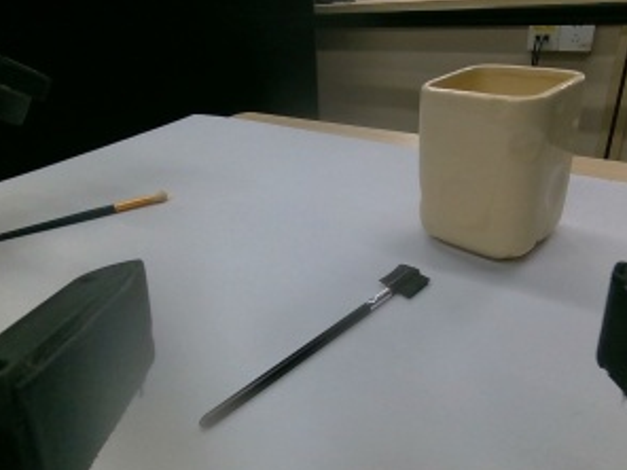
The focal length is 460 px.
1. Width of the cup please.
0.097 m
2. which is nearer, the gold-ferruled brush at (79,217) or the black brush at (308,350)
the black brush
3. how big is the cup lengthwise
0.138 m
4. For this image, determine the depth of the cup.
0.269 m
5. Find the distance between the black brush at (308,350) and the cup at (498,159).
0.155 m
